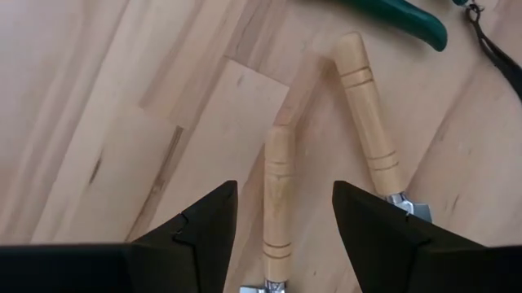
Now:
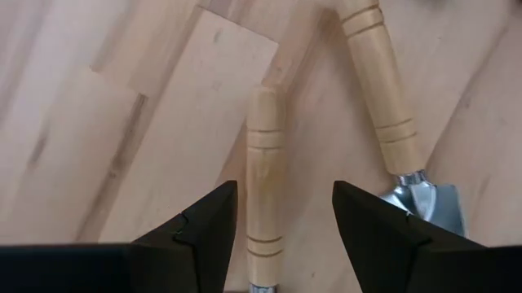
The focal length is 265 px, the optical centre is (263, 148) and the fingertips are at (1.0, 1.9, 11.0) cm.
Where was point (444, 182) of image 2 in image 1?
[421, 201]
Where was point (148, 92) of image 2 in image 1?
[184, 124]
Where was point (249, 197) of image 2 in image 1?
[265, 212]
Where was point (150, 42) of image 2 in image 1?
[186, 85]
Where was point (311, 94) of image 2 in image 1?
[316, 128]
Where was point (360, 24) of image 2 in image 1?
[354, 79]
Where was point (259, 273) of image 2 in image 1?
[273, 271]
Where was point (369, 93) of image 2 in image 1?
[361, 132]
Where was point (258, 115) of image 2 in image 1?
[274, 151]
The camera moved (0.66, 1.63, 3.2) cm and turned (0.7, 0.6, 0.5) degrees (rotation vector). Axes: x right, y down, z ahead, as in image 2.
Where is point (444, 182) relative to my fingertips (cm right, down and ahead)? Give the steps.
In image 1: (421, 201)
Lens distortion: small
Without the rotation = (421, 201) rotated by (-0.7, -0.6, -0.5) degrees = (418, 203)
Parallax in x = 418 − 444 = -26 px
Pixels from centre = 418 − 263 = 155 px
Depth = (focal length × move right − pixels from centre × move ahead) ÷ parallax = (265 × 0.66 − 155 × 3.2) ÷ (-26) = (174.9 − 496) ÷ (-26) = -321.1 ÷ (-26) = 12.4 cm
Right of the camera = (x − centre x) × depth ÷ focal length = (444 − 263) × 12.4 ÷ 265 = 8.5 cm
Down from the camera = (y − centre y) × depth ÷ focal length = (182 − 148) × 12.4 ÷ 265 = 1.6 cm
From the fingertips = (right, down, depth) − fingertips = (8.5, 1.6, 12.4) − (1.0, 1.9, 11.0) = (7.5, -0.3, 1.4) cm
Between the fingers? no
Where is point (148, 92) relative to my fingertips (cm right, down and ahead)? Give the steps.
In image 1: (184, 124)
Lens distortion: small
Without the rotation = (184, 124) rotated by (-0.7, -0.6, -0.5) degrees = (181, 128)
Parallax in y = 128 − 92 = 36 px
Pixels from centre = 128 − 148 = -20 px
Depth = (focal length × move down − pixels from centre × move ahead) ÷ parallax = (265 × 1.63 − (-20) × 3.2) ÷ 36 = (431.95 − (-64)) ÷ 36 = 495.95 ÷ 36 = 13.8 cm
Right of the camera = (x − centre x) × depth ÷ focal length = (148 − 263) × 13.8 ÷ 265 = -6.0 cm
Down from the camera = (y − centre y) × depth ÷ focal length = (92 − 148) × 13.8 ÷ 265 = -2.9 cm
From the fingertips = (right, down, depth) − fingertips = (-6.0, -2.9, 13.8) − (1.0, 1.9, 11.0) = (-7.0, -4.8, 2.8) cm
Between the fingers? no
